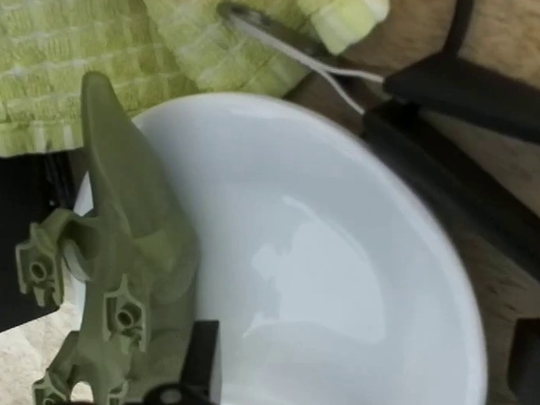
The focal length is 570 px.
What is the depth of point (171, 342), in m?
0.202
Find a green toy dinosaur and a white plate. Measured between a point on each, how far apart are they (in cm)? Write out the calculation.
Green toy dinosaur: pixel (127, 245), depth: about 18.1 cm
White plate: pixel (336, 290), depth: about 19.5 cm
Difference in the image plane: about 7.0 cm
Depth difference = 19.5 - 18.1 = 1.4 cm
Total distance = sqrt(difference in the image plane^2 + depth difference^2) = sqrt(7.0^2 + 1.4^2) = 7.1 cm
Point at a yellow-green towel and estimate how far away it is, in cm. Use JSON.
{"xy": [34, 36], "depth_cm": 17.1}
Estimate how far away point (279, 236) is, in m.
0.197
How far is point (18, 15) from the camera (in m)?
0.164
